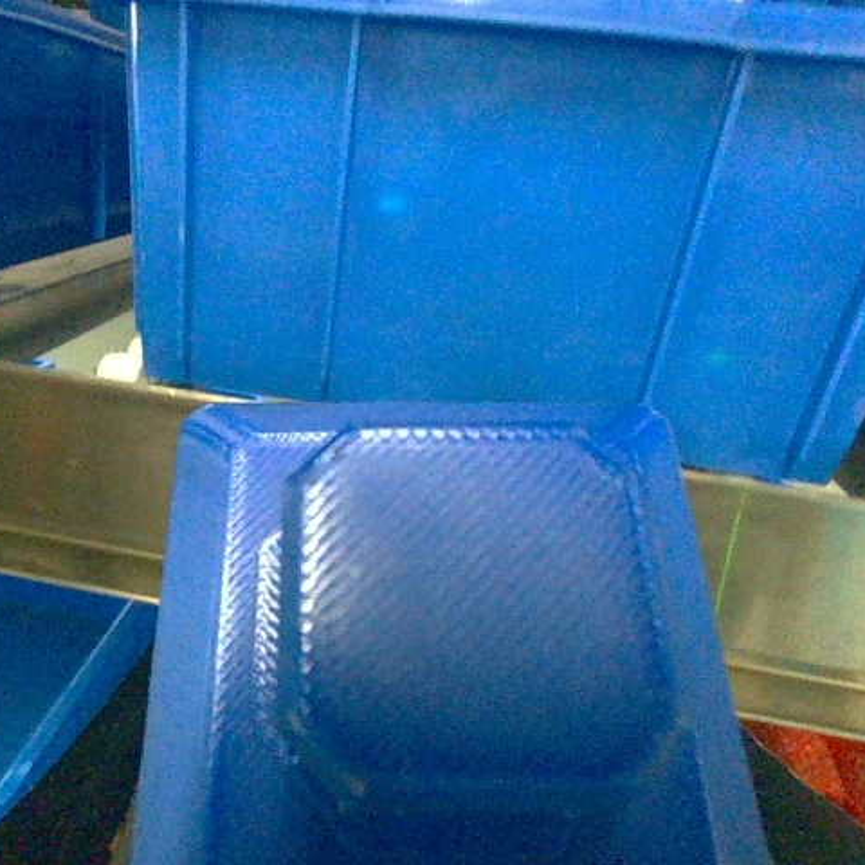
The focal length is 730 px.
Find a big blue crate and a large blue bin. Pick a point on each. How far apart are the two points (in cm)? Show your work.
Big blue crate: at (406, 199), depth ≈ 28.6 cm
Large blue bin: at (438, 647), depth ≈ 6.3 cm
Difference across the image ≈ 11.8 cm
Depth difference = 28.6 - 6.3 = 22.3 cm
Distance = sqrt(difference across the image^2 + depth difference^2) = sqrt(11.8^2 + 22.3^2) = 25.2 cm
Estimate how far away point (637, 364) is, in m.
0.297
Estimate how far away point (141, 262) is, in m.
0.313
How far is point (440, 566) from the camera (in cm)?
6.4
